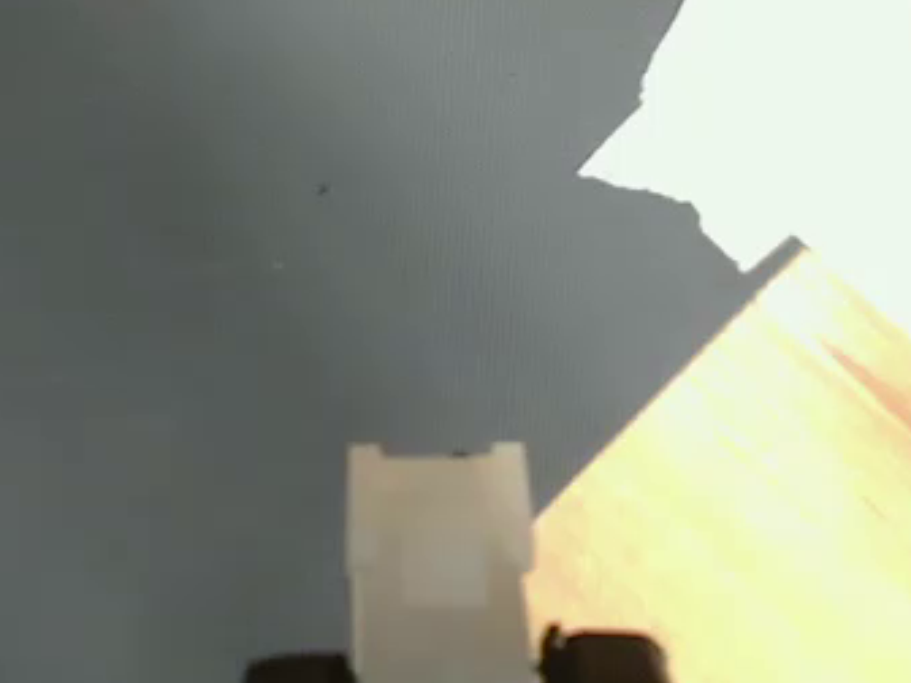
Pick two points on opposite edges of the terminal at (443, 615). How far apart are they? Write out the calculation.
True size ≈ 1.1 cm
Edge pixels: (350, 619), (526, 613)
Size in pixels = sqrt((526 - 350)^2 + (619 - 613)^2) = 176 px
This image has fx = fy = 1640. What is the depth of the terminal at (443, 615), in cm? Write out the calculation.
Depth = focal length * true size / size in pixels = 1640 * 1.1 / 176 = 10.3 cm
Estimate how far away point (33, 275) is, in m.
0.231
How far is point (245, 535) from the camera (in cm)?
24.6
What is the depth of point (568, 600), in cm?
25.6
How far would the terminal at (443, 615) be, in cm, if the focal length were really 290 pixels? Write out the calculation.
Depth = focal length * true size / size in pixels = 290 * 1.1 / 176 = 1.8 cm
